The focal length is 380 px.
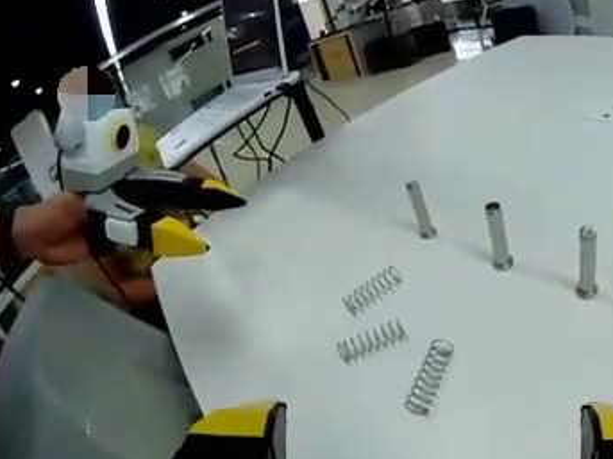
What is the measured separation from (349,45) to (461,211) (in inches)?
199.54

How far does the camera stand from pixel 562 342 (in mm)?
192

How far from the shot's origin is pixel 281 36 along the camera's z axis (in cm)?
55.9

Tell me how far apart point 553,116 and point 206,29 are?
6.251 meters

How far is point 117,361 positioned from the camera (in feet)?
1.182

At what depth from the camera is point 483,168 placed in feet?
1.312

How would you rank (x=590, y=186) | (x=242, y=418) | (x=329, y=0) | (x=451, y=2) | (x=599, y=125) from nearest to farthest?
(x=242, y=418) < (x=590, y=186) < (x=599, y=125) < (x=451, y=2) < (x=329, y=0)

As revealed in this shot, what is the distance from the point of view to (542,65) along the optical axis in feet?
2.124

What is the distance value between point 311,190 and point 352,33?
16.034 feet

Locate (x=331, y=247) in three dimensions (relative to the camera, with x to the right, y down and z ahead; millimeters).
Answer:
(27, 19, 408)

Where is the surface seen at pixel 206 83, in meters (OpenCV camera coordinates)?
(-1.710, -2.254, 5.582)

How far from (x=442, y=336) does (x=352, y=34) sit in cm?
519.7

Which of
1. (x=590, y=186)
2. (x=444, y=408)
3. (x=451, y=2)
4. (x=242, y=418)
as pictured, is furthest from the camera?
(x=451, y=2)

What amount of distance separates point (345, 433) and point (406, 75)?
4557 mm

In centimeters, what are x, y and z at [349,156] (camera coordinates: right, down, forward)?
(6.6, -11.8, 60.4)

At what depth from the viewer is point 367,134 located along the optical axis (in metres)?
0.656

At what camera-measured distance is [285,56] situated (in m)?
0.573

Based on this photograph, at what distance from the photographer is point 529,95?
52.8cm

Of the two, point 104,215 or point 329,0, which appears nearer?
point 104,215

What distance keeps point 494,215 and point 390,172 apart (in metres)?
0.261

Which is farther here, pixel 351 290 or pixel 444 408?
pixel 351 290

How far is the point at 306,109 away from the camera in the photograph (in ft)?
2.722

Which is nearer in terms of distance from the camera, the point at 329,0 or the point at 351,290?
the point at 351,290
